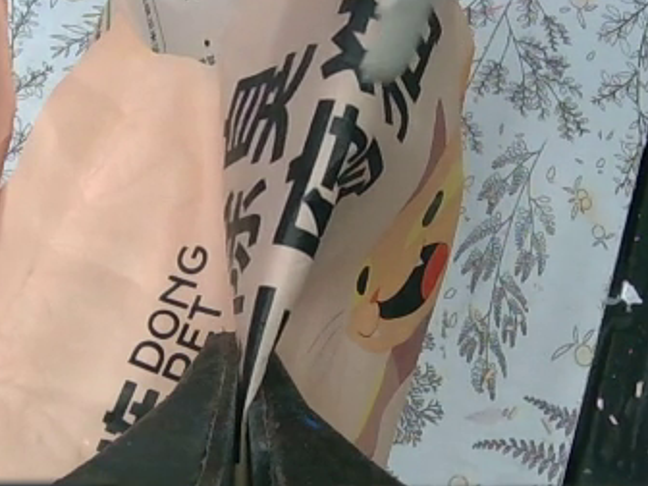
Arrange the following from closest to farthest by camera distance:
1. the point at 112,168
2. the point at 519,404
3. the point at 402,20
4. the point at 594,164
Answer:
the point at 402,20 → the point at 112,168 → the point at 519,404 → the point at 594,164

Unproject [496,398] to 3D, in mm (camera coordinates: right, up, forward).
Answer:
(64, -59, 291)

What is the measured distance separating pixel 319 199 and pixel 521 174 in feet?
0.712

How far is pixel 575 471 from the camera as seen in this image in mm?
293

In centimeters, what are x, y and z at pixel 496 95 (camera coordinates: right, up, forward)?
(7.2, 6.2, 32.8)

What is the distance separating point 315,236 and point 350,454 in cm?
4.1

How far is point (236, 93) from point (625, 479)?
226 mm

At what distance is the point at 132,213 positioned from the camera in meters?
0.162

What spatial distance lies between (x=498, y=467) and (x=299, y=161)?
0.656 ft

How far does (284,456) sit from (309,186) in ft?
0.155

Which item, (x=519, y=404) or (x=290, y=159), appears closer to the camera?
(x=290, y=159)

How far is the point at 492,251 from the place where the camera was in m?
0.307

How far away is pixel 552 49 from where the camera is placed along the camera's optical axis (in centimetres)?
34.0

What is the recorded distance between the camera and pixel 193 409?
10.1cm

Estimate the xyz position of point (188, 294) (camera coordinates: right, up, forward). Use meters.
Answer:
(-0.028, -0.010, 0.152)

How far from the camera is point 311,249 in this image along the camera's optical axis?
0.392 feet

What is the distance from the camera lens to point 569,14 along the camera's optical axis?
34.7 centimetres

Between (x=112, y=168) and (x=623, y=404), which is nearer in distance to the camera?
(x=112, y=168)

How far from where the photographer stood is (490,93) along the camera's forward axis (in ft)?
1.074

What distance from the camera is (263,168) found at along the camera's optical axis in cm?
13.4

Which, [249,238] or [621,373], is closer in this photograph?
[249,238]

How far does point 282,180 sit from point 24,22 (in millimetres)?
213

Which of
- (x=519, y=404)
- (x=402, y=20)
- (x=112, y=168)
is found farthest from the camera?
(x=519, y=404)
